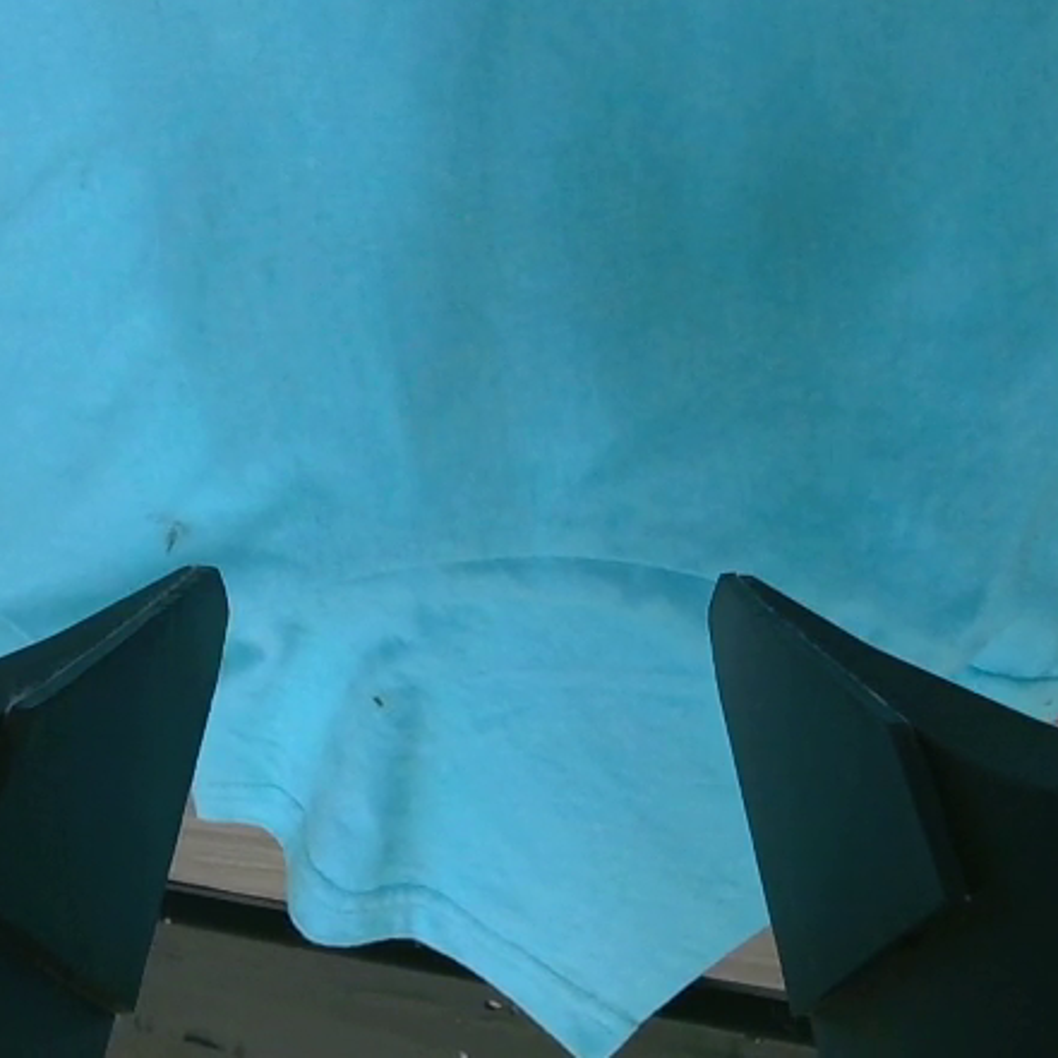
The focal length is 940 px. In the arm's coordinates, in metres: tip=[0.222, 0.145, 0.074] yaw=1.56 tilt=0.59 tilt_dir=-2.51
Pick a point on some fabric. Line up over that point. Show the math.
Fabric: pixel (483, 279)
Spot straight below the gripper: (572, 458)
Offset right in the image ≈ -0.019 m
Offset up in the image ≈ 0.037 m
Image right, in the arm's axes = (cos(yaw), sin(yaw)) = (cos(1.56), sin(1.56)) = (0.011, 1.000)
Image up, in the arm's axes = (-sin(yaw), cos(yaw)) = (-1.000, 0.011)
Move = offset right × image right + offset up × image up = -0.019 × (0.011, 1.000) + 0.037 × (-1.000, 0.011) = (-0.037, -0.019) m
Target = tip + move = (0.222, 0.145) + (-0.037, -0.019) = (0.185, 0.126) m
Distance to move = √((-0.037)² + (-0.019)²) = 0.042 m
Lined up to begin with (within 0.02 m)? 0.042 ≥ 0.02, so no
